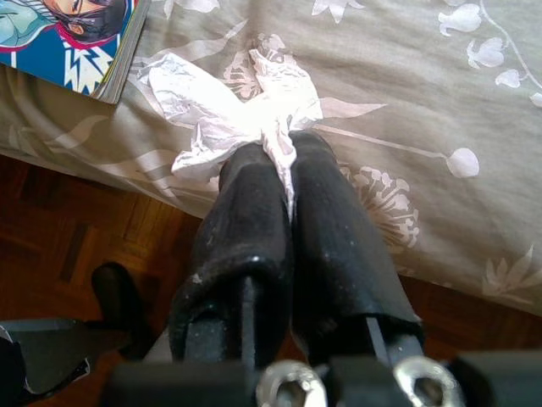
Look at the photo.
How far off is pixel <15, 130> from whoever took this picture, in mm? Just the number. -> 266
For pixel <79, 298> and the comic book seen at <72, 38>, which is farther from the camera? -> pixel <79, 298>
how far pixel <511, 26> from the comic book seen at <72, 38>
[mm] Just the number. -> 306
